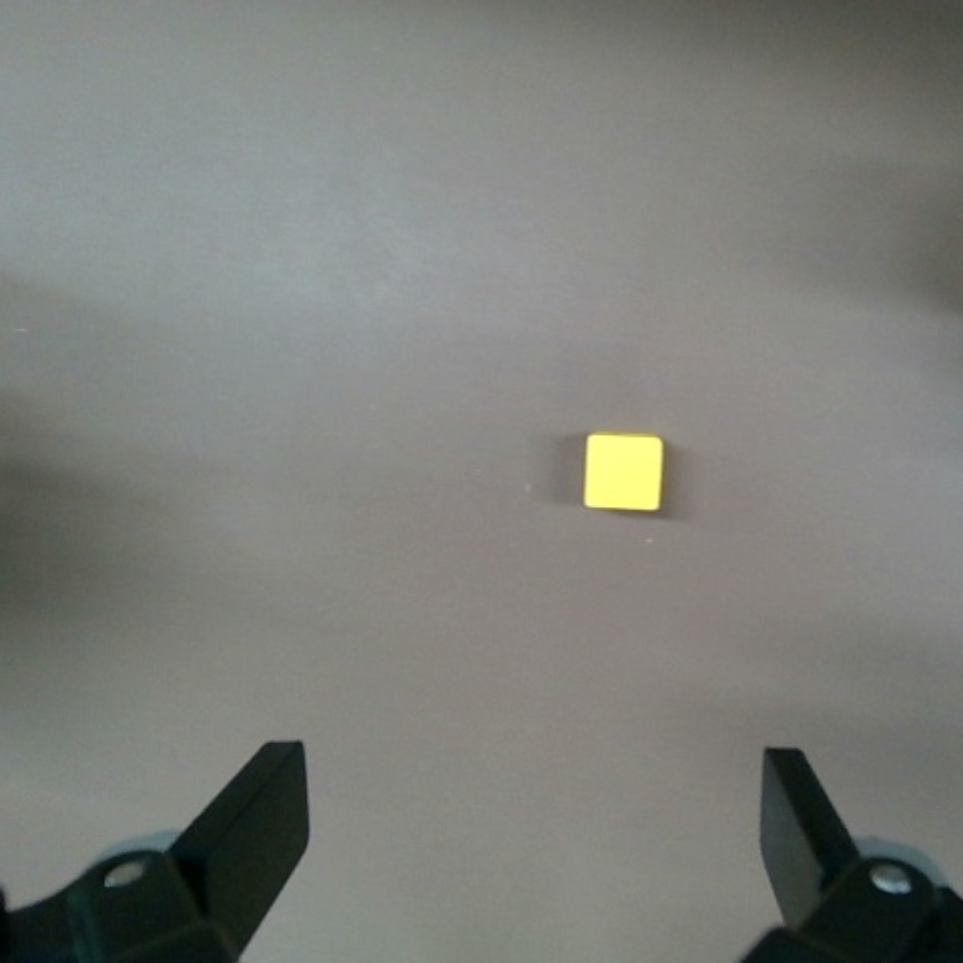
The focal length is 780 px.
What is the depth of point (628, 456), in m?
0.526
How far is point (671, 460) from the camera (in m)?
0.571
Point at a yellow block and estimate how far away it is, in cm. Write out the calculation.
Pixel: (624, 462)
Edges: (587, 469), (661, 473)
Apparent size = √((661 - 587)² + (473 - 469)²) = 74 px
Actual size ≈ 5.0 cm
Distance from the camera = focal length · actual size / apparent size = 780 · 5.0 / 74 = 52.7 cm
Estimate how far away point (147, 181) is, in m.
0.569
